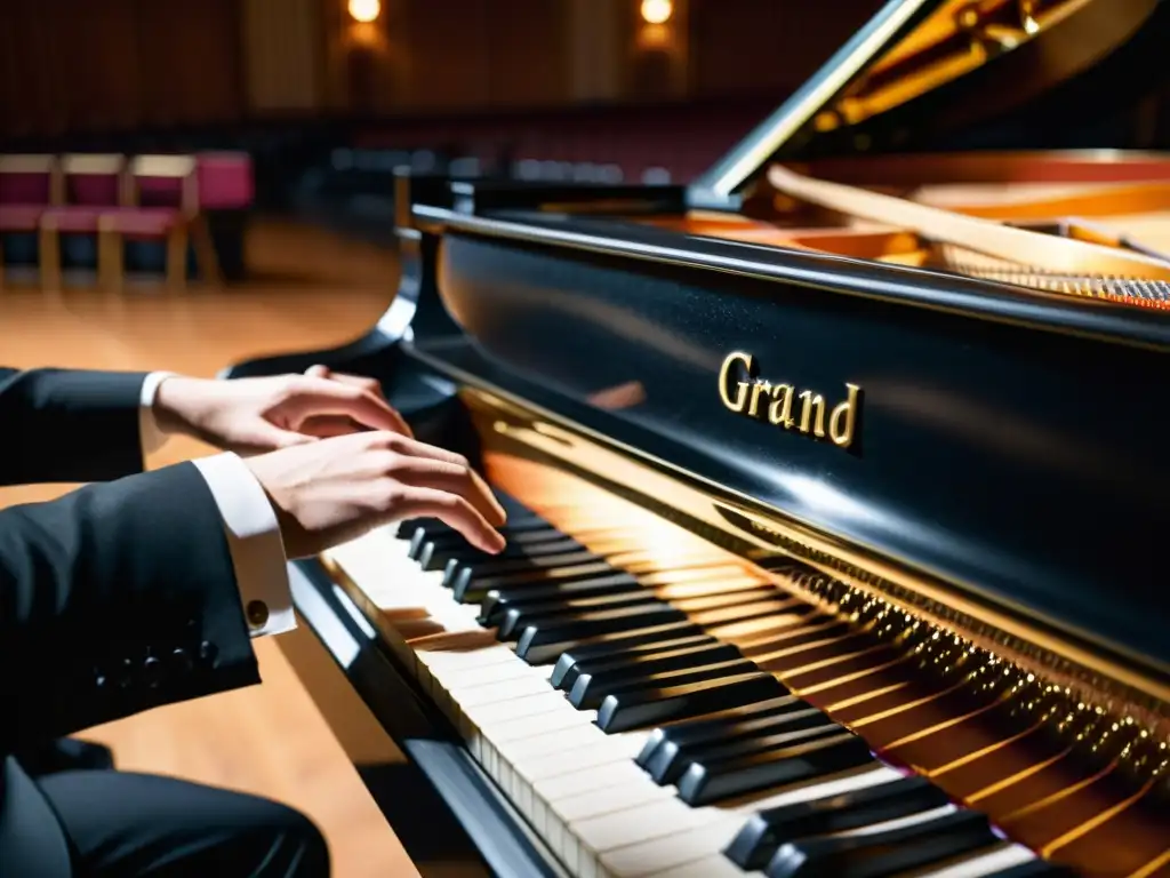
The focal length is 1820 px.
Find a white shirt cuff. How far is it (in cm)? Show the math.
Pixel: (250, 543)
Edges: (223, 454), (281, 632)
Size in the image = √((281 − 223)² + (632 − 454)²) = 187 px
Actual size ≈ 8.4 cm
Depth = focal length × actual size / size in the image = 1820 × 8.4 / 187 = 81.8 cm
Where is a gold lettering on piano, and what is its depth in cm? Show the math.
Pixel: (786, 401)
Edges: (720, 377), (856, 428)
Size in the image = √((856 − 720)² + (428 − 377)²) = 145 px
Actual size ≈ 7.3 cm
Depth = focal length × actual size / size in the image = 1820 × 7.3 / 145 = 91.6 cm
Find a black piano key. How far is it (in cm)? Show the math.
Pixel: (772, 767)
Edges: (679, 788), (868, 745)
Size in the image = √((868 − 679)² + (788 − 745)²) = 194 px
Actual size ≈ 8.4 cm
Depth = focal length × actual size / size in the image = 1820 × 8.4 / 194 = 78.8 cm
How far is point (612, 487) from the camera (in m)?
1.022
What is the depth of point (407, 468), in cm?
87.1
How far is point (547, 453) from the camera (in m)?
1.093
